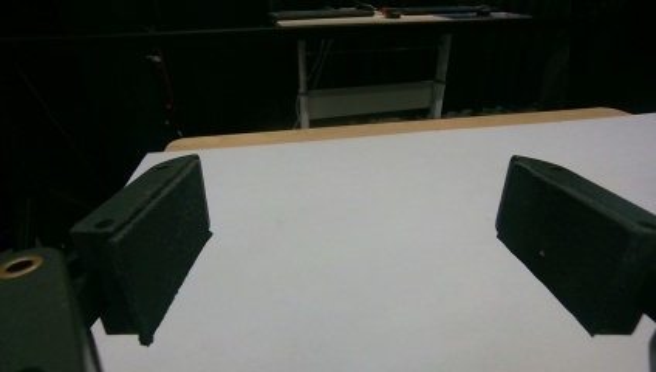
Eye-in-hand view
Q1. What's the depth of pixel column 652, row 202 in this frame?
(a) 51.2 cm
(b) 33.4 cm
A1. b

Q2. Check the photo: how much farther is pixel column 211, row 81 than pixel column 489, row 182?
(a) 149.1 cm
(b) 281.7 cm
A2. a

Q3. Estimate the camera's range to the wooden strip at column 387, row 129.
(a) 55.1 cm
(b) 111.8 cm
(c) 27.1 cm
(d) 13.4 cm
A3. a

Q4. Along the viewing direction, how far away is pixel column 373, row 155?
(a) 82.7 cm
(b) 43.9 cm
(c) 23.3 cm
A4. b

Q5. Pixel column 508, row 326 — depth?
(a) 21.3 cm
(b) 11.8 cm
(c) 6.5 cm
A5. a

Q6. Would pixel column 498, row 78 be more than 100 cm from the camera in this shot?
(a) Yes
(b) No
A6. a

